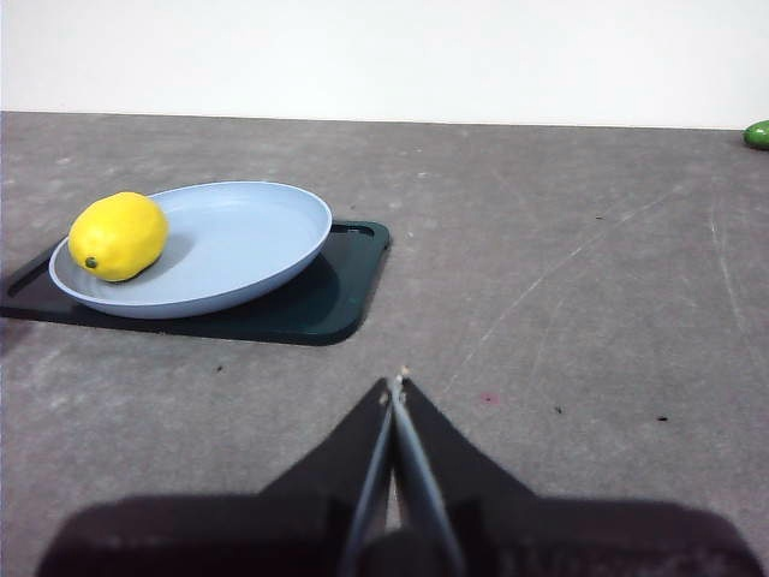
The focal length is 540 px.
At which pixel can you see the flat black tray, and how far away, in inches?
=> (332, 290), 15.1 inches
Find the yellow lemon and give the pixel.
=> (118, 235)
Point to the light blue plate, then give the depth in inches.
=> (248, 239), 17.2 inches
